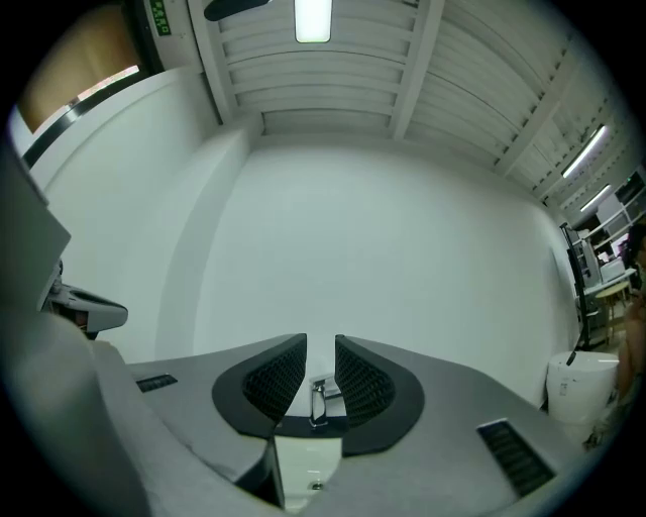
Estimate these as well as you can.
Which has more distance from the camera: the point at (x=366, y=241) or the point at (x=330, y=149)? Return JSON.
=> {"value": "point at (x=330, y=149)"}
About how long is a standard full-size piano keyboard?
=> A standard full-size piano keyboard is about 1.2 meters long, or roughly 4 feet.
How far from the camera would you say the point at (x=422, y=219) is (mm)? A rough figure will do. Return JSON.
=> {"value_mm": 855}
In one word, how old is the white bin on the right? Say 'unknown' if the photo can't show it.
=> Unknown
The point at (x=320, y=342) is less than 1000 millimetres from camera, true? Return JSON.
=> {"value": true}
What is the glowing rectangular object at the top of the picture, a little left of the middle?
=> It is a ceiling light.
Depth estimate for the point at (x=298, y=120), please. Report lengths in mm. A rough figure will do. Return JSON.
=> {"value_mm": 1364}
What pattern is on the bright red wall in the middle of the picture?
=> The wall in the middle is plain white, not bright red, and it has no visible pattern.
